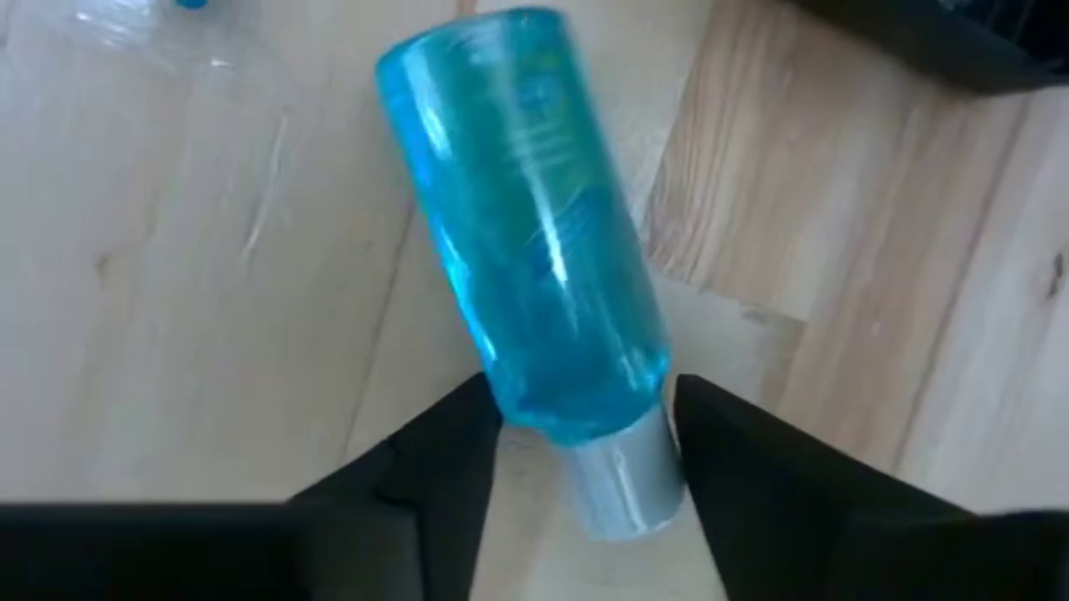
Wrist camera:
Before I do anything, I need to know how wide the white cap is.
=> 1.9 centimetres
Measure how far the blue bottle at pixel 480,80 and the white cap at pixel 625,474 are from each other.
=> 6.6 centimetres
